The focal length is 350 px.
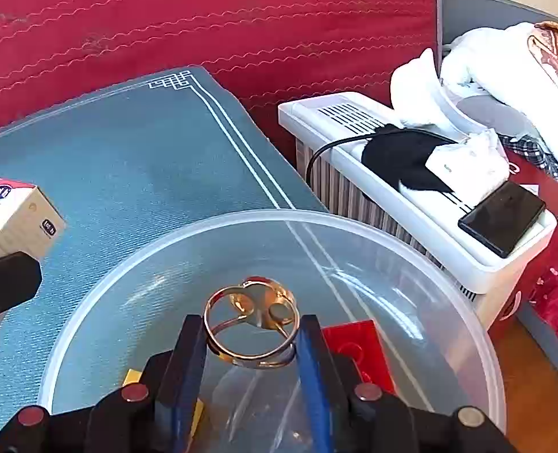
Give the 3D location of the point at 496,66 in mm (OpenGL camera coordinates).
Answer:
(623, 450, -787)

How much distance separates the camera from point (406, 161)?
1.584ft

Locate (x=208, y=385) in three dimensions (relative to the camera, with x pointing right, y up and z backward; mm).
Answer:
(-37, -85, -173)

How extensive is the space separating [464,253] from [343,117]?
0.376 m

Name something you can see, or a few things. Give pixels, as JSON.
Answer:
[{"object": "red brick", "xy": [356, 348]}, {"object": "gold ring", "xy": [250, 322]}, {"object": "clear bowl", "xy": [456, 302]}, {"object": "yellow-orange brick", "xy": [131, 378]}]

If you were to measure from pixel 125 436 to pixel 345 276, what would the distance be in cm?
17.5

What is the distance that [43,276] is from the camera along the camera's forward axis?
9.08 inches

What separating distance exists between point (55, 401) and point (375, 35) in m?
0.962

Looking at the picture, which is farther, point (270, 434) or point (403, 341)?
point (403, 341)

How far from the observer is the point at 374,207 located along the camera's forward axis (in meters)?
0.515

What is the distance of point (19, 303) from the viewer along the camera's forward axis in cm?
9.9

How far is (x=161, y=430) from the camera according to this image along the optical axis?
6.7 centimetres

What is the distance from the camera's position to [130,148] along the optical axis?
36.7 cm

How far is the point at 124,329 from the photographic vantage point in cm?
18.4

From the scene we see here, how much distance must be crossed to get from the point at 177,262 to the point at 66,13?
606 mm

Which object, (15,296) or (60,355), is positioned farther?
(60,355)

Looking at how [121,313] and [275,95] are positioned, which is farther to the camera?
[275,95]

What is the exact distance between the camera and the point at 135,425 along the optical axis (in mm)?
66
